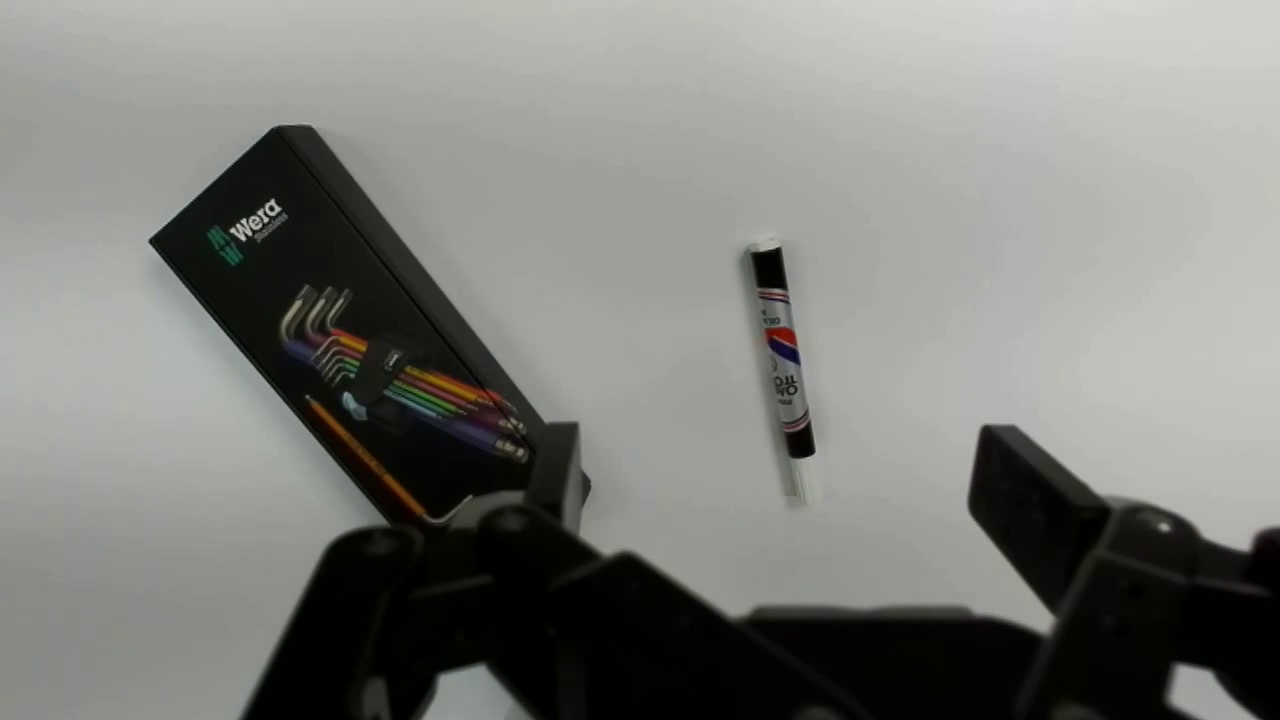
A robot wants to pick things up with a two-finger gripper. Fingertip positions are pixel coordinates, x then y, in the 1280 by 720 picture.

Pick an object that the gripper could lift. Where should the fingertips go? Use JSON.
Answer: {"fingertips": [[748, 367], [818, 352]]}

